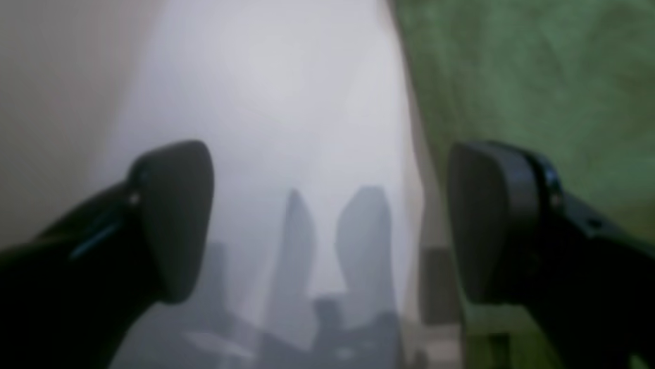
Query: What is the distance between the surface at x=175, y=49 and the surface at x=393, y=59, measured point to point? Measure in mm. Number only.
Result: 101
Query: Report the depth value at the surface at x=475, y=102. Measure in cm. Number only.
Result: 15.9
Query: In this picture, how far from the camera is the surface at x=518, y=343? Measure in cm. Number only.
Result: 15.3
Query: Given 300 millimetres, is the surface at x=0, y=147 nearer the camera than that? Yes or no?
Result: Yes.
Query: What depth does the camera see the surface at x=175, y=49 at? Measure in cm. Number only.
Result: 18.1
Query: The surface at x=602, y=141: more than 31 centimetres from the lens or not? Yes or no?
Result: No.
